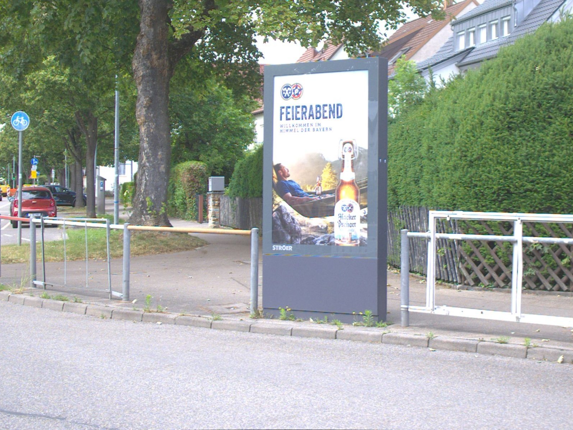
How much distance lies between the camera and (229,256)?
2150cm

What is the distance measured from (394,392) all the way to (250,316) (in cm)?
409

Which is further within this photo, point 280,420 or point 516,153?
point 516,153

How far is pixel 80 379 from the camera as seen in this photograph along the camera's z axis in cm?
958

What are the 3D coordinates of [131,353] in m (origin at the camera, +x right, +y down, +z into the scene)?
(-1.36, 1.20, 10.77)

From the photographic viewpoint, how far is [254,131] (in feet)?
168

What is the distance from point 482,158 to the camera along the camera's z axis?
14.5 meters

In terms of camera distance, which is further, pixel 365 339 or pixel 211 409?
pixel 365 339

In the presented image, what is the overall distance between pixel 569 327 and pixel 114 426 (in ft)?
14.7

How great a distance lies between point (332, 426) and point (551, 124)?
23.8ft

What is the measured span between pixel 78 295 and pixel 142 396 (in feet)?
20.9

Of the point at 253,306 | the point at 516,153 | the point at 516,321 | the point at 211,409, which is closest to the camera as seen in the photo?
the point at 211,409

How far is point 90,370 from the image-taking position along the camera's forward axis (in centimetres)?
993

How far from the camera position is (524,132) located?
14.2m

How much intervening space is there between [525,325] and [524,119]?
325 cm

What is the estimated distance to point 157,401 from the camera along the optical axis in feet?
28.2

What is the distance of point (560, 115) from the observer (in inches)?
549

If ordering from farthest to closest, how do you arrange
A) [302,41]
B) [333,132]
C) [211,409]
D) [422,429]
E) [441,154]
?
1. [302,41]
2. [441,154]
3. [333,132]
4. [211,409]
5. [422,429]

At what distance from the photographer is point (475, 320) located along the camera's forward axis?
12.1m

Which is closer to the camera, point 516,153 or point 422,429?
point 422,429

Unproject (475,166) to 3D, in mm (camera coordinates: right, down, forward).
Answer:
(2242, -571, 14567)

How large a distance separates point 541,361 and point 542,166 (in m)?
4.28

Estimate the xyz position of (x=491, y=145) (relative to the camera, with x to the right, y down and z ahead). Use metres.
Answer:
(2.41, -0.81, 14.42)
